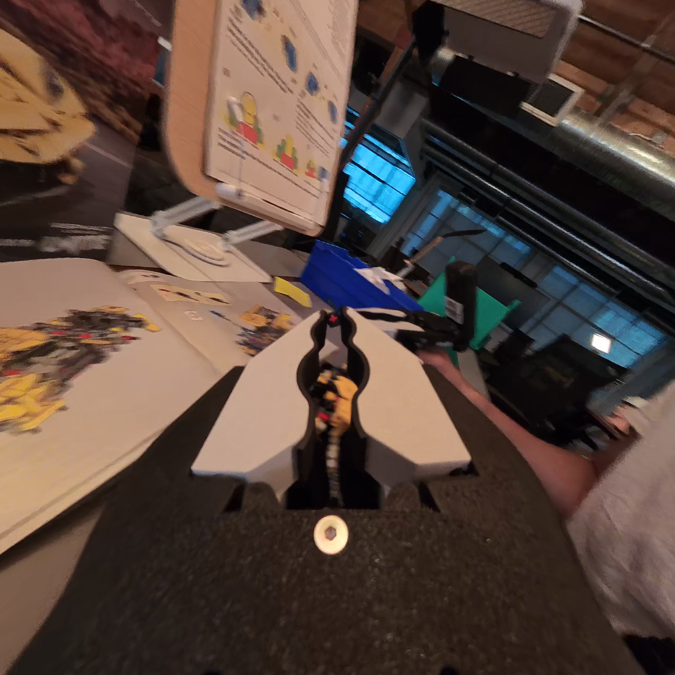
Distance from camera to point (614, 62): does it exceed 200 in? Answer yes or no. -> No
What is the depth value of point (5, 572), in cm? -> Looks like 11.7 cm.
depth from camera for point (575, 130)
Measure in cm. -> Close to 275.2 cm.
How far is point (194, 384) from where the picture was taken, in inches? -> The camera is 8.4 in from point (194, 384).
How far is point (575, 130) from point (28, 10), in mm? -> Straight line: 4024 mm.
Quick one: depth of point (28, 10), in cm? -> It's 17.1 cm away.
